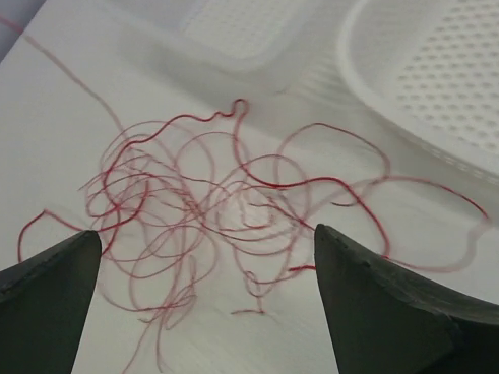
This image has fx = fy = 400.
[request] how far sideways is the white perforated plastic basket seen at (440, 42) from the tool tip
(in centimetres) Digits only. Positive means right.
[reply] 21.1
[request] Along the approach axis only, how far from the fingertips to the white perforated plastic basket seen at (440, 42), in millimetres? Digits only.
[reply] 258
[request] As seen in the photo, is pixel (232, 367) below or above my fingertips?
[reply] below
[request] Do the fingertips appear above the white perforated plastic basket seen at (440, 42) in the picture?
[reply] no
